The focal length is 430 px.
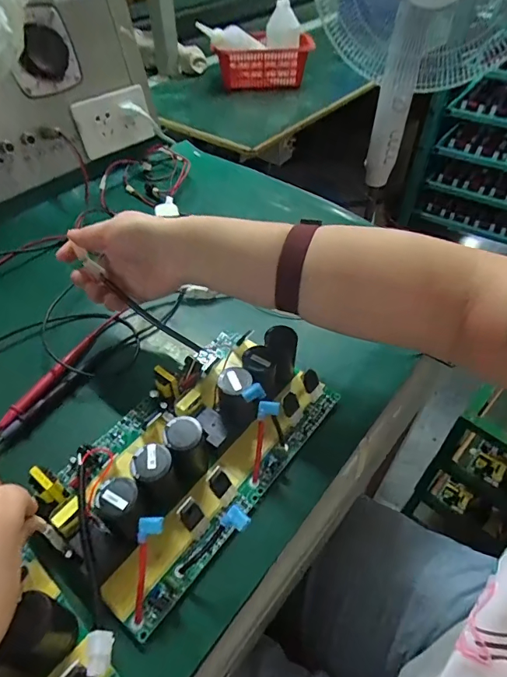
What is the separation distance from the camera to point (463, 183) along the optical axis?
1.250 meters

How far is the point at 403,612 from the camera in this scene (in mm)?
454

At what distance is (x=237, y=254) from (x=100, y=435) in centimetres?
19.6

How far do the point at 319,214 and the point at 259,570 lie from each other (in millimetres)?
438

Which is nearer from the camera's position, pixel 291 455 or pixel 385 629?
pixel 291 455

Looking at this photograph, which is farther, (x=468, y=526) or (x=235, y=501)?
(x=468, y=526)

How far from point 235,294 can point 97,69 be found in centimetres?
45.4

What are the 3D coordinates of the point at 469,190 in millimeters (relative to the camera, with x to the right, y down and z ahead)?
(627, -430, 1262)

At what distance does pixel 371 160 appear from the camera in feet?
3.009

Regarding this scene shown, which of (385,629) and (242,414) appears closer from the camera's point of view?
(242,414)

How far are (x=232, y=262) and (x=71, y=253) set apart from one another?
6.50 inches

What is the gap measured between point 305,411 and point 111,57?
554 millimetres

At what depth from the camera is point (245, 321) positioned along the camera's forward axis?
1.580 ft

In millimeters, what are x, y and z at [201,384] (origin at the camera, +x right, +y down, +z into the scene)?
(-49, 43, 409)

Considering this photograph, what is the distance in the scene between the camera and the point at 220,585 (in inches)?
12.00

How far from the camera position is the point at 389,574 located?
1.571ft

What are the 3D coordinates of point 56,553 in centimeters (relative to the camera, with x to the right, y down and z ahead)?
(-13.9, 15.2, 30.7)

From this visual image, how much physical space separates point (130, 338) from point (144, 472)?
0.594 ft

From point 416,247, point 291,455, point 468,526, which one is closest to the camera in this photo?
point 416,247

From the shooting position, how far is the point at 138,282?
397mm

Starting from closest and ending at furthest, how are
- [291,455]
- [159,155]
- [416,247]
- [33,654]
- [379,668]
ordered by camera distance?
[33,654]
[416,247]
[291,455]
[379,668]
[159,155]

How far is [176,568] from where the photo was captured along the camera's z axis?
305 millimetres

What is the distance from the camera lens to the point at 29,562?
306mm
